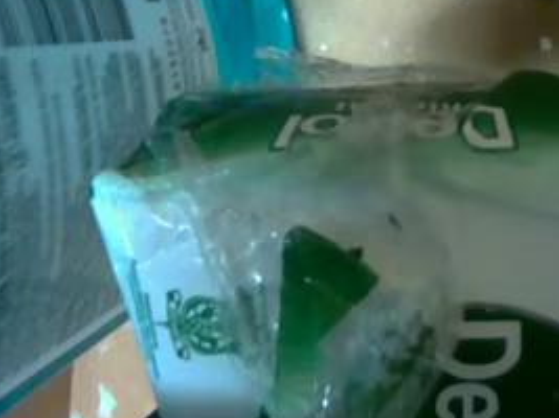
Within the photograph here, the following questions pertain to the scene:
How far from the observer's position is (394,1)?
0.151 metres

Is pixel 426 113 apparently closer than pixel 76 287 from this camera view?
Yes

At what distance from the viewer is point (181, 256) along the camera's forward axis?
6.1 cm

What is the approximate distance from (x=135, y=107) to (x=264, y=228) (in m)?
0.049

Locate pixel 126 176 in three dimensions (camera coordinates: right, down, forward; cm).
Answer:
(-1.2, -0.3, 6.0)

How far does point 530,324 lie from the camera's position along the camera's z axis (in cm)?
5.7

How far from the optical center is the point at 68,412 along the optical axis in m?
0.220

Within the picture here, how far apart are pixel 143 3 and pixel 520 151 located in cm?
7.1

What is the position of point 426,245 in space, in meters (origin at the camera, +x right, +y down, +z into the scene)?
(0.012, 0.003, 0.056)

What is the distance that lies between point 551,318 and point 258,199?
0.089 ft

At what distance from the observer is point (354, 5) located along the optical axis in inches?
6.08

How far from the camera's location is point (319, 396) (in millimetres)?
63

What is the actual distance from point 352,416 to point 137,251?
0.079ft

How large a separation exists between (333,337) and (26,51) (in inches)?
1.98

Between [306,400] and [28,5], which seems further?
[28,5]

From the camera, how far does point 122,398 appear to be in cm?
21.1

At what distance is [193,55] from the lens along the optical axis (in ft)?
0.382

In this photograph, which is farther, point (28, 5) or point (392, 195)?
point (28, 5)

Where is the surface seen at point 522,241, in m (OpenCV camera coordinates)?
(0.020, 0.003, 0.054)

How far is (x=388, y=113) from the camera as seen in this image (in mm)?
59

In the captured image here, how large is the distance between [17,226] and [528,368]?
0.190ft
